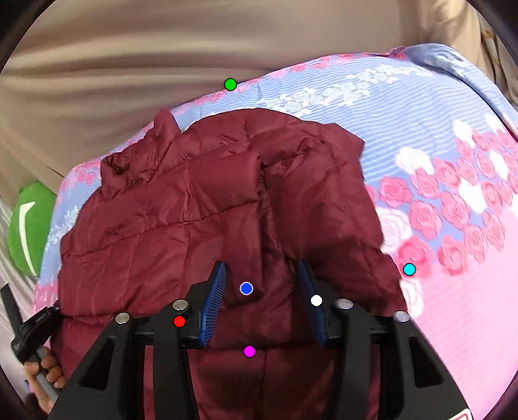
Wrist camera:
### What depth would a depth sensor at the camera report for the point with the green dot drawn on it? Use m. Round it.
0.32 m.

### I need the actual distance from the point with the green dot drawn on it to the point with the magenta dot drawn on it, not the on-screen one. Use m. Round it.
0.40 m.

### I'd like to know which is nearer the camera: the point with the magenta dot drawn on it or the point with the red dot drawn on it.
The point with the red dot drawn on it.

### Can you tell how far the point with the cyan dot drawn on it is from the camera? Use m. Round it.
0.09 m.

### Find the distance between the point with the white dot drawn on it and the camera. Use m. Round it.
0.08 m.

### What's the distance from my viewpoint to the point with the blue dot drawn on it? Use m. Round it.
0.11 m.

